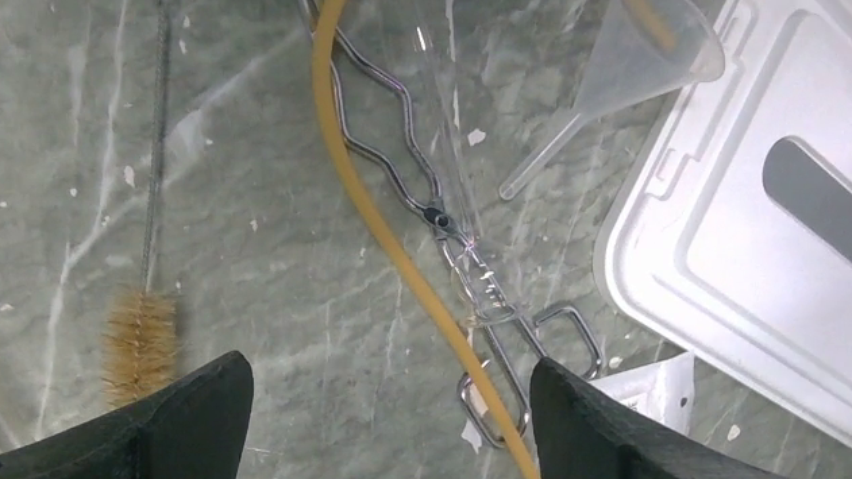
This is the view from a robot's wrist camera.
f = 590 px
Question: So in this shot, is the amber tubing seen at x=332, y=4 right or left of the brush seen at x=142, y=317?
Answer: right

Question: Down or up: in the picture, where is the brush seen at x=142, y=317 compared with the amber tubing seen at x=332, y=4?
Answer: down

